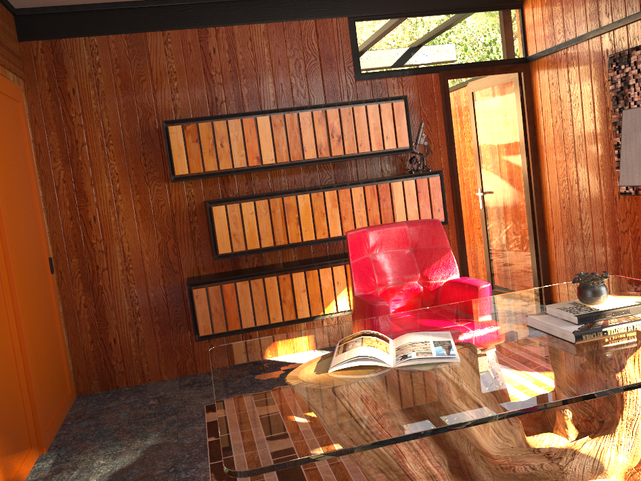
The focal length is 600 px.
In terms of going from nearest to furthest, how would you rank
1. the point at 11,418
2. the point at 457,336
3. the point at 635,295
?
the point at 457,336
the point at 635,295
the point at 11,418

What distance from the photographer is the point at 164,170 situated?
4.11 metres

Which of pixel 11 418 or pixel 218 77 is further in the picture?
pixel 218 77

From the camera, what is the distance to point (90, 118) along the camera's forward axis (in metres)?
3.97

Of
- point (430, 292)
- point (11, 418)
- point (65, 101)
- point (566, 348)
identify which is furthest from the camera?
point (65, 101)

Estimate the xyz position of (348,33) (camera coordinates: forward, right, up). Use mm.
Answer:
(4300, 200, 1490)

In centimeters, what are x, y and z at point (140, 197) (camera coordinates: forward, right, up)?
(408, -123, 30)

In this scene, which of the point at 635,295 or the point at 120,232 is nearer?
the point at 635,295

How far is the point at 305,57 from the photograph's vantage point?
13.9 feet

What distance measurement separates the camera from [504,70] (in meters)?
4.57

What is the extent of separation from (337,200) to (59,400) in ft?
7.06

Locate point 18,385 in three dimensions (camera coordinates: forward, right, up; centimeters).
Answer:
(305, -153, -74)

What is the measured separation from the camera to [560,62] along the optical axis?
4248 millimetres

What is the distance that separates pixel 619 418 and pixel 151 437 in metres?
2.30

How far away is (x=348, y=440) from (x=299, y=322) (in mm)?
2644

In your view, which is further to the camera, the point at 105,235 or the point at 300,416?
the point at 105,235

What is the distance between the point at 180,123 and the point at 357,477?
2.41m

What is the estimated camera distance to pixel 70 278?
403 cm

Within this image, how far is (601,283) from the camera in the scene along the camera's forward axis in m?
2.09

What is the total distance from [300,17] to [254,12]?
325 millimetres

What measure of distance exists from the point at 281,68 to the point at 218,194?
0.99 metres

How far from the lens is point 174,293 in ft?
13.7

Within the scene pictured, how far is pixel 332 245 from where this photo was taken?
14.4ft
